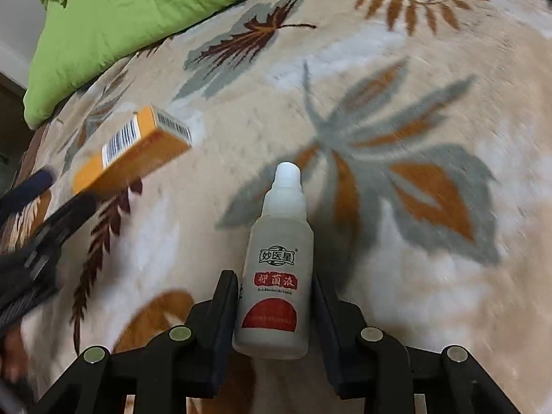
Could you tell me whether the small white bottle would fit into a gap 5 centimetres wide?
yes
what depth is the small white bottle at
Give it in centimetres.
10.4 centimetres
